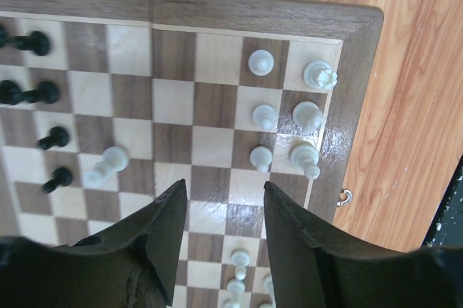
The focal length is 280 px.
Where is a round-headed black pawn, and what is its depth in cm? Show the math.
Position in the image: (62, 180)
Edge pixels: (46, 192), (68, 170)
Size in the image = sqrt((68 - 46)**2 + (192 - 170)**2) = 31 px
True size ~ 2.3 cm
Distance = focal length * true size / size in the image = 280 * 2.3 / 31 = 20.8 cm
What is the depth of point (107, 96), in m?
0.197
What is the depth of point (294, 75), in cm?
18.5
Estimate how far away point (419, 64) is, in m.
0.201
